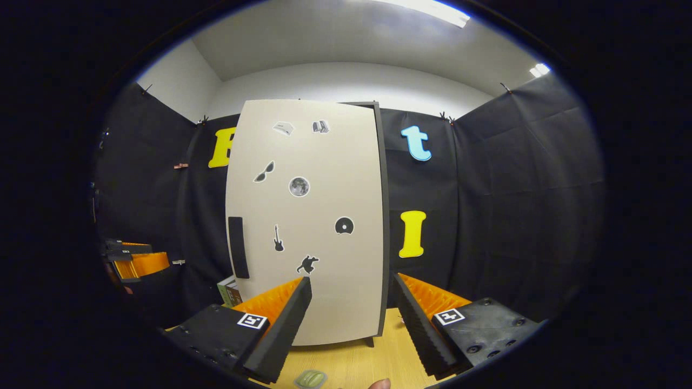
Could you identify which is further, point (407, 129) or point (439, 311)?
point (407, 129)

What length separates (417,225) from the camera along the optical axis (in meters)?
0.977

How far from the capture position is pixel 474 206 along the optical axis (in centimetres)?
86.1

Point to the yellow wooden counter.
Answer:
(373, 356)

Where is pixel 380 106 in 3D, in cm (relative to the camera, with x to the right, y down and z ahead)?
(23.5, -73.7, 104.1)

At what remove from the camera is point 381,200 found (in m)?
0.418

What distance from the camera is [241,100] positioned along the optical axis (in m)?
0.839

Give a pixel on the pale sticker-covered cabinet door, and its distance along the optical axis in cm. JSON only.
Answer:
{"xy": [307, 216], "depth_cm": 37.1}

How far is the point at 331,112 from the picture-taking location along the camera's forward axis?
408 mm

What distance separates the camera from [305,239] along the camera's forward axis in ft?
1.195

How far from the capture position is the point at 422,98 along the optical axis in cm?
109.2

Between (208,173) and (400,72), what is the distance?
173.0cm

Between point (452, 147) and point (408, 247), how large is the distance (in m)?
0.832

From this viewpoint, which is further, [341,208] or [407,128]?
[407,128]

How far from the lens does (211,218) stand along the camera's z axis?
0.743m

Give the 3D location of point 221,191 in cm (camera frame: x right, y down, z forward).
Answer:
(-69.3, -4.5, 77.6)

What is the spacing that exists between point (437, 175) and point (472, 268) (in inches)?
28.90

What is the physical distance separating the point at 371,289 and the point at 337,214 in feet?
0.796

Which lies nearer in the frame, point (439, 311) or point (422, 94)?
point (439, 311)
